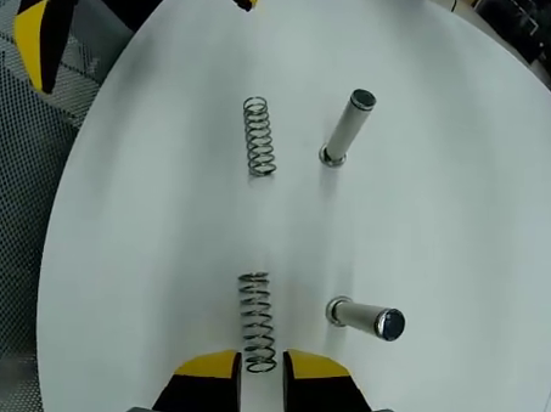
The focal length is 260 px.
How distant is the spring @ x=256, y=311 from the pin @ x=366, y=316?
6.0 cm
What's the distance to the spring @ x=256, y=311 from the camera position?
13.0 cm
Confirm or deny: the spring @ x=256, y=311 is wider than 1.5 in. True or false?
False
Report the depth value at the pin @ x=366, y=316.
8.6 cm
